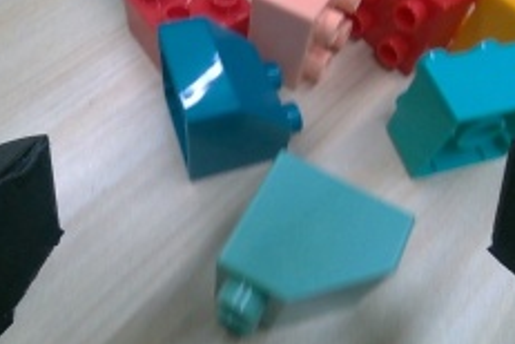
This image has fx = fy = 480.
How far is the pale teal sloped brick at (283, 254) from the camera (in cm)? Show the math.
Physical size ≈ 2.6 cm
Edge pixels: (235, 230), (353, 289)
Size in pixels = √((353 - 235)² + (289 - 230)²) = 132 px
Distance from the camera = focal length · physical size / size in pixels = 480 · 2.6 / 132 = 9.5 cm
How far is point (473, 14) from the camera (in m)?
0.148
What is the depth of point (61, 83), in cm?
15.3
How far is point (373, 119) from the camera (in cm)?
15.1
